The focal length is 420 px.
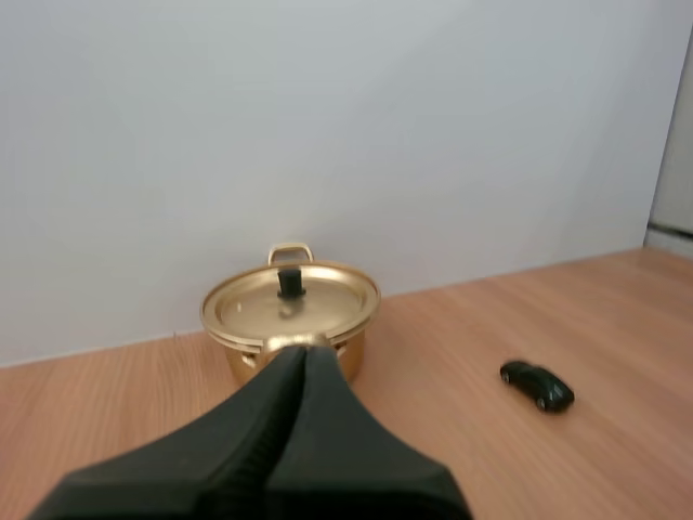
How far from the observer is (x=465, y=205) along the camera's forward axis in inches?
22.02

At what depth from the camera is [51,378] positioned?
417mm

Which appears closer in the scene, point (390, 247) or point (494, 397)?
point (494, 397)

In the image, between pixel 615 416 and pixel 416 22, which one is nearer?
pixel 615 416

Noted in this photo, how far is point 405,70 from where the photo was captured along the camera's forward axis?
468mm

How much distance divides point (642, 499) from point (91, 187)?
517 millimetres

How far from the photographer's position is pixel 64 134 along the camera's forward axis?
38.3 cm

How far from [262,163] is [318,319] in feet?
0.626

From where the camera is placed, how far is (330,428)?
7.1cm

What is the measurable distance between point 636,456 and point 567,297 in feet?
0.875

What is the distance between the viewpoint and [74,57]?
1.198 feet

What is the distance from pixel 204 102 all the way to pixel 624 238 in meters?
0.667

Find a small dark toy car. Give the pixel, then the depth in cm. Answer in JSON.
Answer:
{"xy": [537, 386], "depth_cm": 35.5}

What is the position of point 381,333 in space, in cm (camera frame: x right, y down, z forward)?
(3.1, 8.4, 48.0)

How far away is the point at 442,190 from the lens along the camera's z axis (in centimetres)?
54.0

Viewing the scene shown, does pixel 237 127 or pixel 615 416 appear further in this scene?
pixel 237 127

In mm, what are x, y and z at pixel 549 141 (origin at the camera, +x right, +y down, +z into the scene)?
(265, -160, 569)

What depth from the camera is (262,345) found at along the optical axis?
317mm
